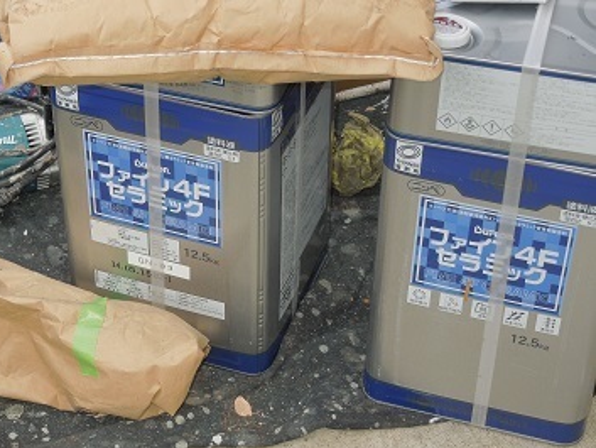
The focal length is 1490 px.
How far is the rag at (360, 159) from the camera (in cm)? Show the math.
Opposite edges: (355, 111), (350, 197)
Actual span ~ 10.7 cm
Apparent span = sqrt((355 - 350)**2 + (197 - 111)**2) = 86 px
Distance = focal length * actual span / apparent span = 1490 * 10.7 / 86 = 185.4 cm
